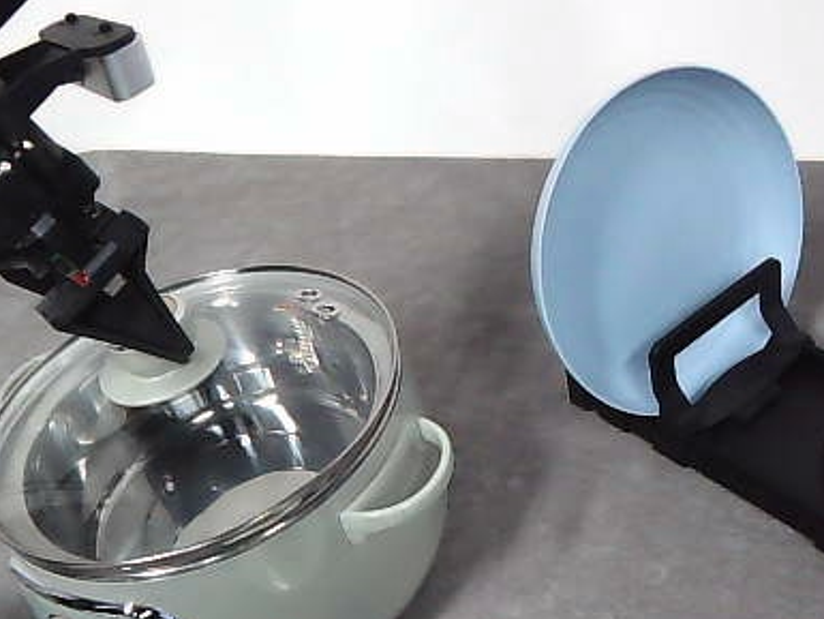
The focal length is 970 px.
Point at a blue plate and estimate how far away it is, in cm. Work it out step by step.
Location: (670, 193)
Edge pixels: (546, 331), (780, 127)
Apparent size = sqrt((780 - 546)^2 + (331 - 127)^2) = 310 px
True size: about 19.4 cm
Distance from the camera = focal length * true size / apparent size = 970 * 19.4 / 310 = 60.7 cm
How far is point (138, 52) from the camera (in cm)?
42.2
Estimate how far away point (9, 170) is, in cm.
39.8
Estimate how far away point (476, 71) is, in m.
0.846
